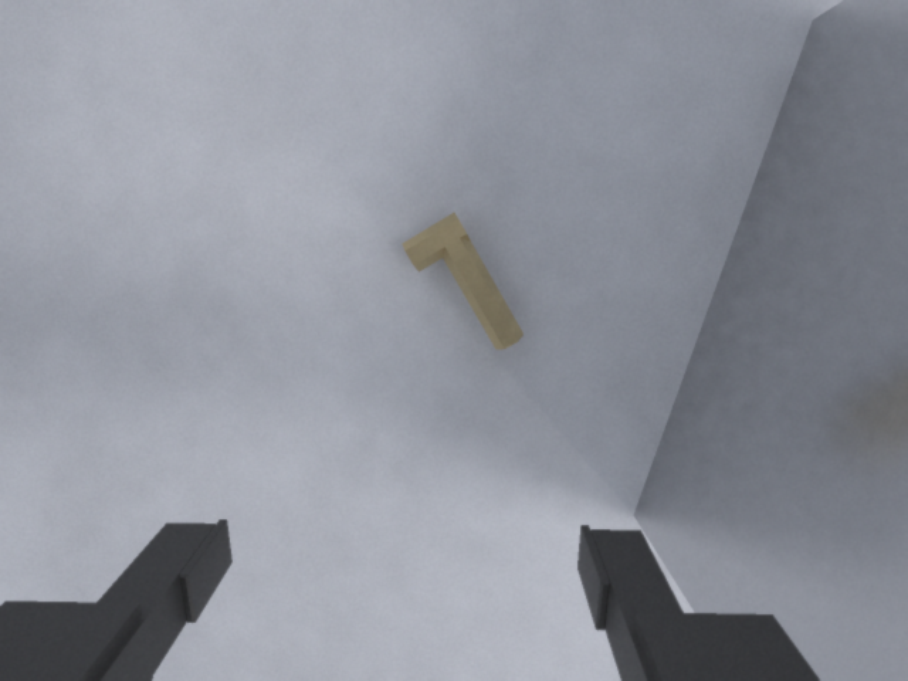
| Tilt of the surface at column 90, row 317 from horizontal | 0 deg |
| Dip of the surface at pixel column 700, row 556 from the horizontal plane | 90 deg |
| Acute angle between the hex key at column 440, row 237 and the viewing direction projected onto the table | 35 deg |
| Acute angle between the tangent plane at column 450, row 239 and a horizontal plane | 0 deg |
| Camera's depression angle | 80 deg |
